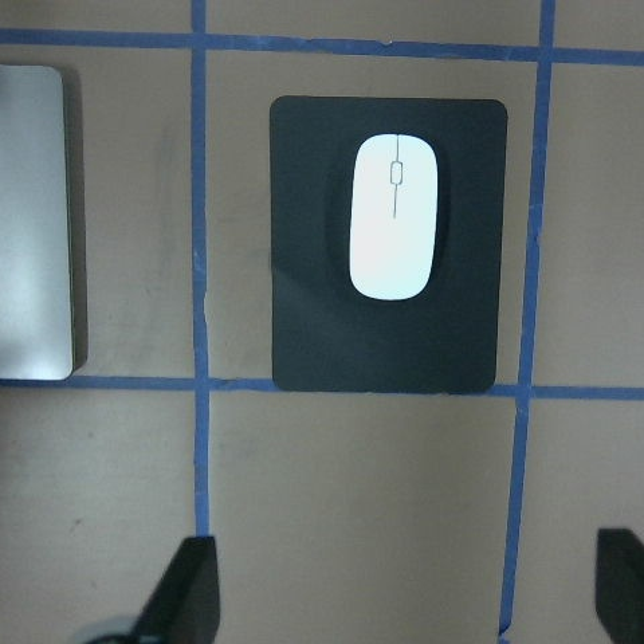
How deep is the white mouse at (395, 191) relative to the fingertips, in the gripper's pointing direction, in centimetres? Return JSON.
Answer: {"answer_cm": 27.2}
